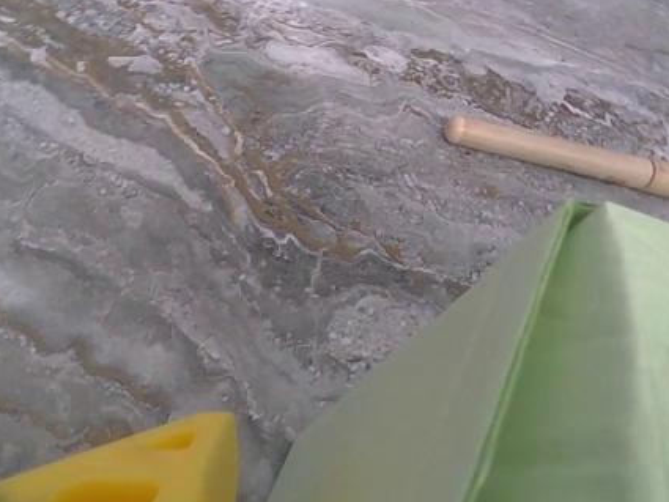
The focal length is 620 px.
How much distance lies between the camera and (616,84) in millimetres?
276

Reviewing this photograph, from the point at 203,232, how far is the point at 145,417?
5.1 centimetres

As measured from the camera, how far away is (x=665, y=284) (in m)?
0.07

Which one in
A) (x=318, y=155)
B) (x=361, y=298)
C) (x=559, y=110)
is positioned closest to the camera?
(x=361, y=298)

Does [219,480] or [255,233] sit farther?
[255,233]

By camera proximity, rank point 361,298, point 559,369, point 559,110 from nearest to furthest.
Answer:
point 559,369 < point 361,298 < point 559,110

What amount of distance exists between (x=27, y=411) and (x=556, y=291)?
11.0 centimetres

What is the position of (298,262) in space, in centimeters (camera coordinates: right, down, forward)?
(-1.0, 0.3, 17.1)

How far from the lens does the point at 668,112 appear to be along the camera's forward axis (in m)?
0.28

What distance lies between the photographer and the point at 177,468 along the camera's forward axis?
0.07m

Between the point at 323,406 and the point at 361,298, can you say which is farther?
the point at 361,298

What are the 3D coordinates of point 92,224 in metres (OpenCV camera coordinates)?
(-0.062, -0.007, 0.156)

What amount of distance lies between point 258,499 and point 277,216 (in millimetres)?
76

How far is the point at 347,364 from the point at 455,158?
91 millimetres

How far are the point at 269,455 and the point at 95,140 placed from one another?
3.83 inches

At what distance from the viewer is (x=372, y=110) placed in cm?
21.4

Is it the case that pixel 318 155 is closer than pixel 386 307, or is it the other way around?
pixel 386 307

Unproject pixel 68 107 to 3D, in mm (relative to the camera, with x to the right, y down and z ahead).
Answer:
(-77, -41, 172)

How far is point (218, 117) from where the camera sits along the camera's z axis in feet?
0.62

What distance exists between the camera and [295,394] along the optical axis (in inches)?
5.96

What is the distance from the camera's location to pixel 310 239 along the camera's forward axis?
17.6 centimetres

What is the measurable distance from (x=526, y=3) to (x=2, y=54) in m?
0.23

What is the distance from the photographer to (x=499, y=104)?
9.45 inches
